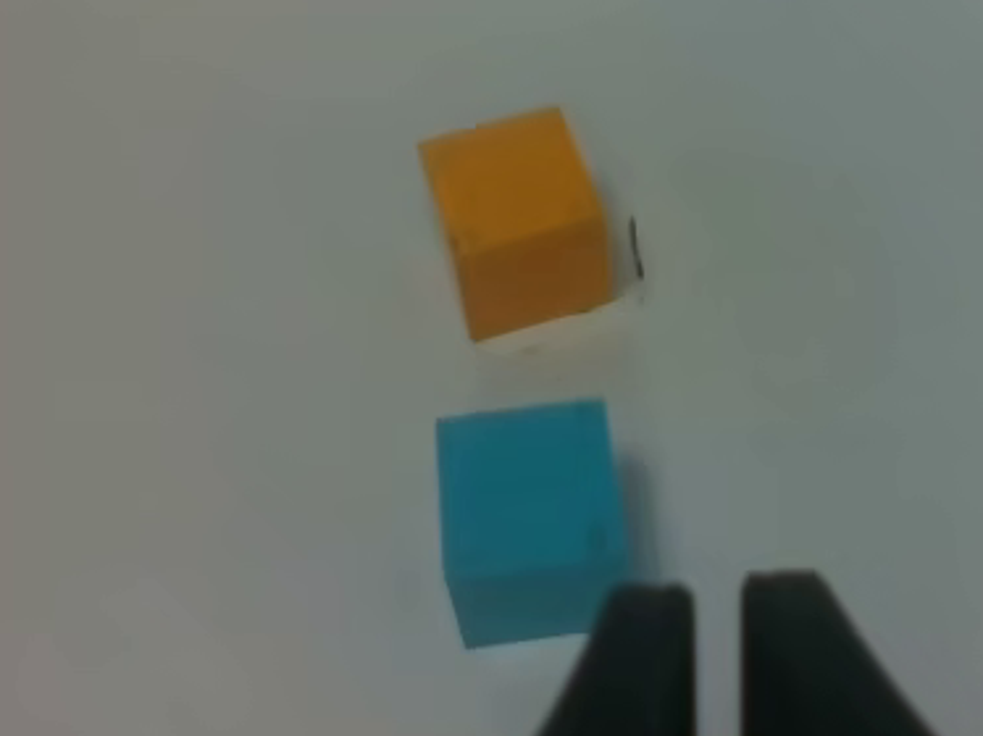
A graduated filter darkens the photo progressively toward its top edge. Which of the orange cube at x=513, y=187 or the blue block at x=534, y=555 gets darkened more?
Answer: the orange cube
Does a band rising from the image's bottom edge touch the orange cube at x=513, y=187 before it touches the blue block at x=534, y=555?
Answer: no
